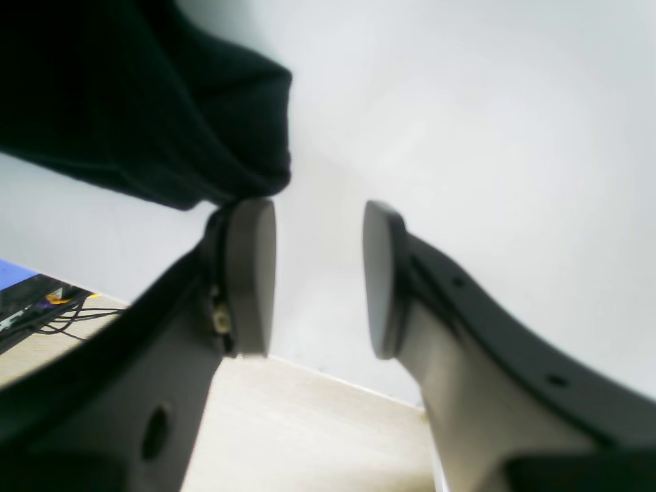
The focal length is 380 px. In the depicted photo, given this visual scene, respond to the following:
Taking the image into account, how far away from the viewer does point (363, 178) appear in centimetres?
13.4

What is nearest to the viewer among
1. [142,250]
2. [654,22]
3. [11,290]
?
[654,22]

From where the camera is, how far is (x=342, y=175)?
0.441ft

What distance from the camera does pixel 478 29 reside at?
0.110 m

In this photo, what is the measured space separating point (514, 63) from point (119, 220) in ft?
0.509

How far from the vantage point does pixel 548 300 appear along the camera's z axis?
139 mm

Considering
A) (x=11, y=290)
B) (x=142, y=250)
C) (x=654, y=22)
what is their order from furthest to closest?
(x=11, y=290)
(x=142, y=250)
(x=654, y=22)

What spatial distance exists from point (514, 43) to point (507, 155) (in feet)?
0.106

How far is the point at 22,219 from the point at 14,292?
578mm

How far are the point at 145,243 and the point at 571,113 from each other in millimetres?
163

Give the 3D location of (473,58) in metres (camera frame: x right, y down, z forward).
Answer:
(0.044, -0.056, 0.114)

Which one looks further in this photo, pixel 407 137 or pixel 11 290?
pixel 11 290

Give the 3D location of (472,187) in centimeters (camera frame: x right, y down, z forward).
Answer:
(4.9, -2.0, 12.8)

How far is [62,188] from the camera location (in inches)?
5.95

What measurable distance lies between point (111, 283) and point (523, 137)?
0.573 ft

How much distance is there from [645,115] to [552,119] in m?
0.025

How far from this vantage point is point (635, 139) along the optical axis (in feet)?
0.378

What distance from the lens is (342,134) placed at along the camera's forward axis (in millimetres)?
129

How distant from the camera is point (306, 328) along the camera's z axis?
16.1 cm

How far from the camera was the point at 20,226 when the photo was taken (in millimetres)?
161

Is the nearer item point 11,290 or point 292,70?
point 292,70

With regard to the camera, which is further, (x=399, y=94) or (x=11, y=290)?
(x=11, y=290)

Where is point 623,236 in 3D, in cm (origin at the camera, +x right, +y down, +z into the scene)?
(9.8, -0.3, 12.7)
